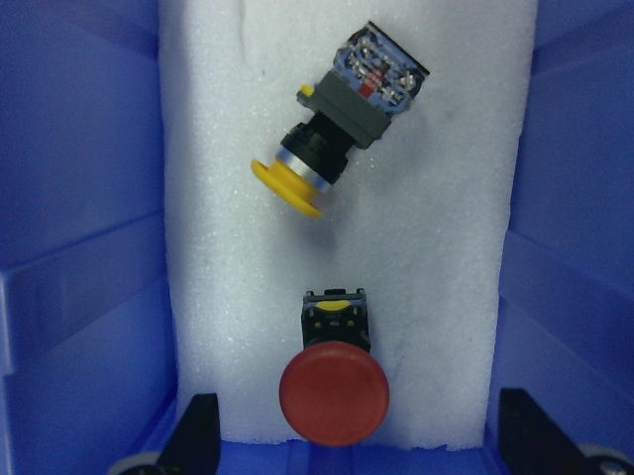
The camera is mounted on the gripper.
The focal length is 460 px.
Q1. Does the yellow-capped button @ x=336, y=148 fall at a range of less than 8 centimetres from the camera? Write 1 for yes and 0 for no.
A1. 0

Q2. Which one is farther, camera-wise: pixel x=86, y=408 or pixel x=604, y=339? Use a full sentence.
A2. Of pixel x=86, y=408 and pixel x=604, y=339, the one farther from the camera is pixel x=86, y=408.

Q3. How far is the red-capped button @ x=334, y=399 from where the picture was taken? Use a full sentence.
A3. From the lens, the red-capped button @ x=334, y=399 is about 16 centimetres away.

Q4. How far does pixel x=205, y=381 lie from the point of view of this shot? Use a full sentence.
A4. Pixel x=205, y=381 lies at roughly 24 centimetres from the camera.

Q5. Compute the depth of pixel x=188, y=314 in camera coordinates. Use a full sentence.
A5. The camera is separated from pixel x=188, y=314 by 23 centimetres.

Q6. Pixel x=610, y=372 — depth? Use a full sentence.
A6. The scene depth at pixel x=610, y=372 is 14 centimetres.

